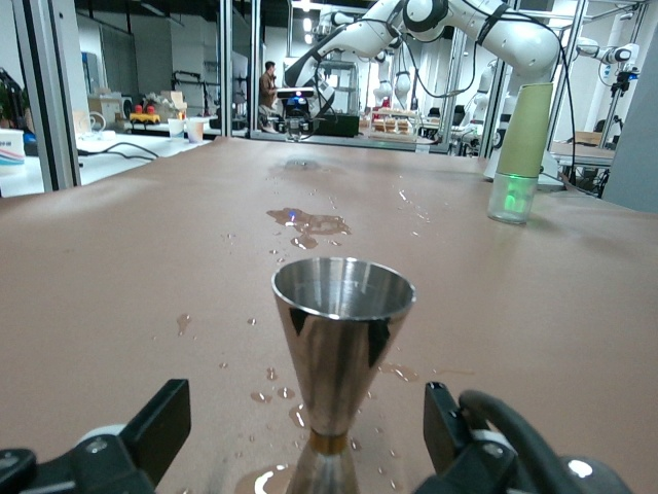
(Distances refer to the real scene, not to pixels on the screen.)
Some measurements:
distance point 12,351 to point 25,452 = 21.9cm.
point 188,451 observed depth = 20.4cm.
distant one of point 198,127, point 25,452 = Point 198,127.
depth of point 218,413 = 23.0cm.
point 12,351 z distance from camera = 26.8cm.
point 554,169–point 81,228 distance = 115.9cm.
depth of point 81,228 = 50.7cm.
